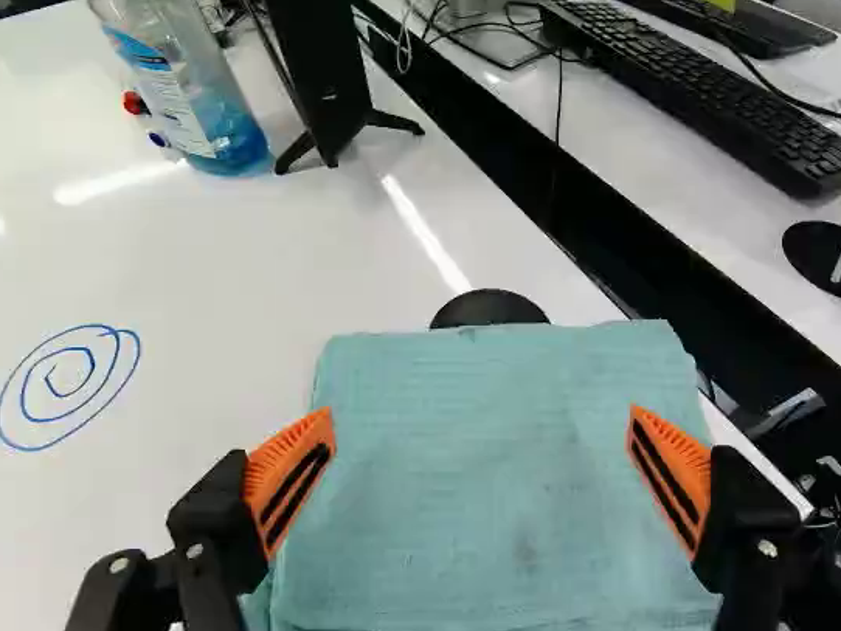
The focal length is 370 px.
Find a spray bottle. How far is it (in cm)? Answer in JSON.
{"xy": [176, 72], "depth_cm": 27.8}
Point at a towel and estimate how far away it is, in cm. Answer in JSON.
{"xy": [494, 490], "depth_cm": 19.1}
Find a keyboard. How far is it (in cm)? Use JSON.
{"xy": [697, 89], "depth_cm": 39.2}
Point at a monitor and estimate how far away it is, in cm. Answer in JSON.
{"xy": [312, 42], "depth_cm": 24.4}
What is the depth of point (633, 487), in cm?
19.0
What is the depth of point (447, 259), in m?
0.300
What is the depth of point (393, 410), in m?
0.213
